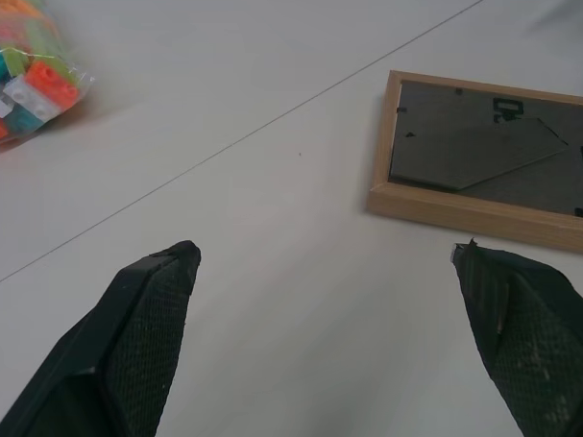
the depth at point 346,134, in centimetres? Roughly 26.1 cm.
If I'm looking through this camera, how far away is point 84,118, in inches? Approximately 11.1 in.
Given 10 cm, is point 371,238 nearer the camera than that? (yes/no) No
